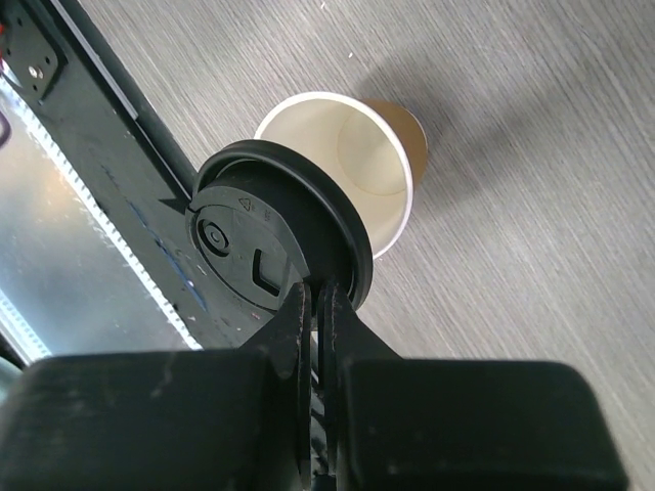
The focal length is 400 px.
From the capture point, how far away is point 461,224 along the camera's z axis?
0.269m

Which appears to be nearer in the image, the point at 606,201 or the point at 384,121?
the point at 384,121

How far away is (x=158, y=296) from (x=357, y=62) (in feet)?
1.103

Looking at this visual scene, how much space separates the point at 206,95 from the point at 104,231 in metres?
0.225

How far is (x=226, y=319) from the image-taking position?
0.415m

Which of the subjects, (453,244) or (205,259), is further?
(453,244)

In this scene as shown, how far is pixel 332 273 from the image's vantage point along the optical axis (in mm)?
144

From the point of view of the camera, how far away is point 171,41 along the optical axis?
0.311 metres

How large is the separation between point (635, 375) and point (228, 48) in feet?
1.178

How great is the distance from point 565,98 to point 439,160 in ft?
0.248

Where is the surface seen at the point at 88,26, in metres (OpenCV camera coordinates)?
(-0.211, -0.192, 0.347)

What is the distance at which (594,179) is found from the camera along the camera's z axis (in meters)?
0.225

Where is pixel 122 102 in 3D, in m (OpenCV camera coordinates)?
(-0.193, -0.133, 0.371)

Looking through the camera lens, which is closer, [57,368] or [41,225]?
[57,368]

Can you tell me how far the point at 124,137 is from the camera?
1.229ft

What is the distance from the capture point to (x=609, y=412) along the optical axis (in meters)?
0.277

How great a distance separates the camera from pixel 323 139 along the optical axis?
28.7 cm

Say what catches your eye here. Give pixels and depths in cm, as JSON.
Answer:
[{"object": "open cup", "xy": [353, 152], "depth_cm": 28.2}, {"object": "black lid", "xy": [260, 240], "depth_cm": 15.1}]
